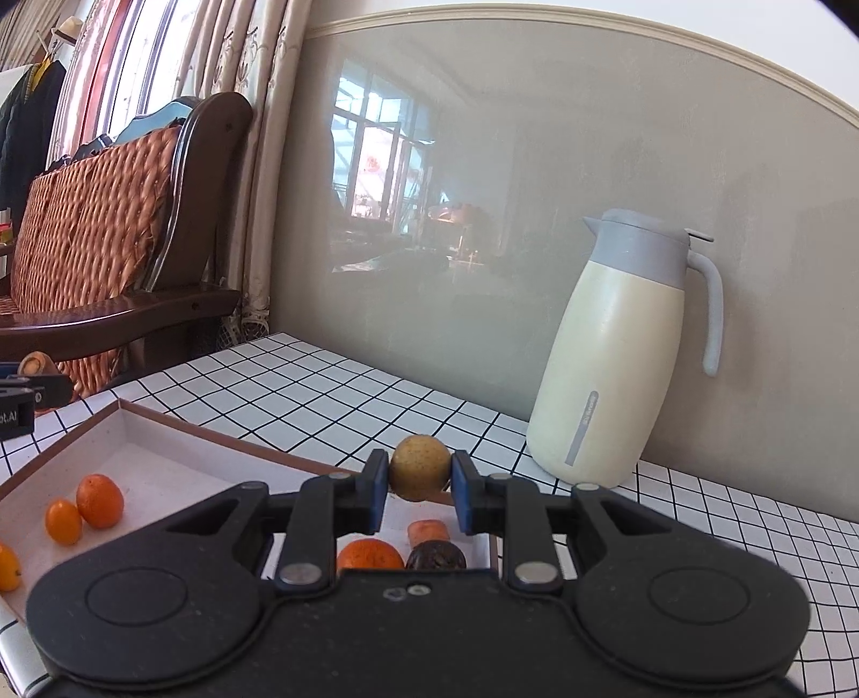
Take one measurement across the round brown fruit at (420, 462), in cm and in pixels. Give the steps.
Actual size ≈ 2.3 cm
Edges: (417, 501), (423, 435)
Size in the image = √((423 - 417)² + (501 - 435)²) = 66 px
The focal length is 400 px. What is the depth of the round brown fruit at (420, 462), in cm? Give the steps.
Distance = focal length × actual size / size in the image = 400 × 2.3 / 66 = 13.9 cm
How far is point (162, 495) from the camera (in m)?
0.255
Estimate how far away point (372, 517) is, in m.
0.093
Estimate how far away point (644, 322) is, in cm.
31.5
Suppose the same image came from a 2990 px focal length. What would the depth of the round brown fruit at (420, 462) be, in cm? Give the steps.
Distance = focal length × actual size / size in the image = 2990 × 2.3 / 66 = 104.2 cm
